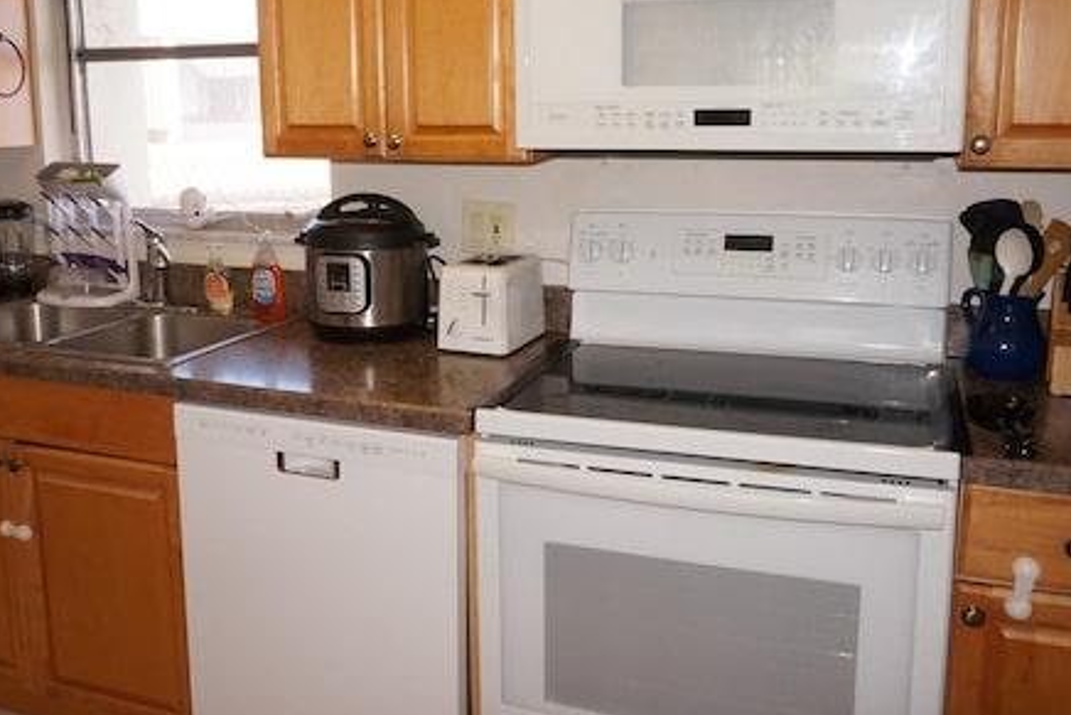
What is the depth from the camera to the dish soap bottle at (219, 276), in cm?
251.2
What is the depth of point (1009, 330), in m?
1.82
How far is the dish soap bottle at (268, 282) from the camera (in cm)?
241.6
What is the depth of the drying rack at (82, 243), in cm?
262.1
